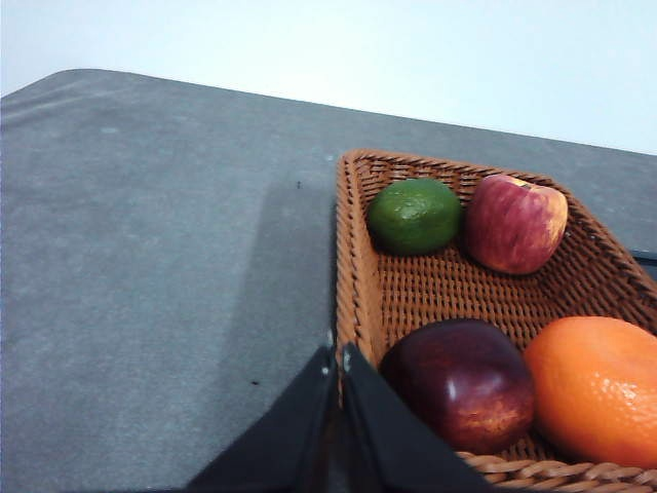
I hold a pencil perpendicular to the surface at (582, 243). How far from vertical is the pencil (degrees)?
about 66°
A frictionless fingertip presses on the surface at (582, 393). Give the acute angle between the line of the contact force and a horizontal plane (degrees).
about 42°
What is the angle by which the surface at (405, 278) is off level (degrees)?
about 3°
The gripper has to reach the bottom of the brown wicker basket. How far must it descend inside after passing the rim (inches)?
about 2.1 inches
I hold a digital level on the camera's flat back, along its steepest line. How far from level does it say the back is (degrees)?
about 57°
